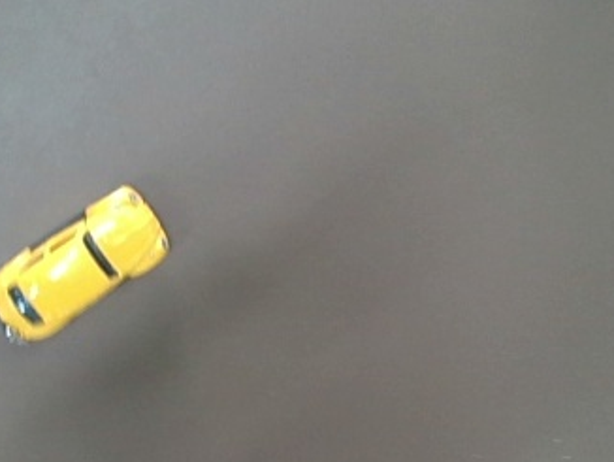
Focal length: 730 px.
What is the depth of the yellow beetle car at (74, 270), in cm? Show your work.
Physical size ≈ 4.7 cm
Endpoints: (50, 234), (96, 303)
Apparent size = √((96 - 50)² + (303 - 234)²) = 83 px
Distance from the camera = focal length × physical size / apparent size = 730 × 4.7 / 83 = 41.3 cm
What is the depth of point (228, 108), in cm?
42.5
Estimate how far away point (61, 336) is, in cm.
44.2
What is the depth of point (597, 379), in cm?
50.4
